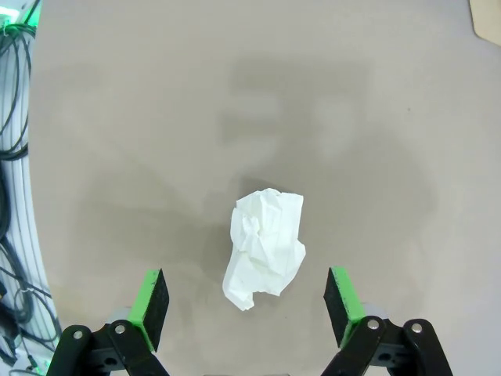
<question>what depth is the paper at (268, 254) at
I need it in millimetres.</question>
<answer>Around 146 mm.</answer>
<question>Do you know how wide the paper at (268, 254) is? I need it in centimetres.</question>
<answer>Around 4.1 cm.</answer>
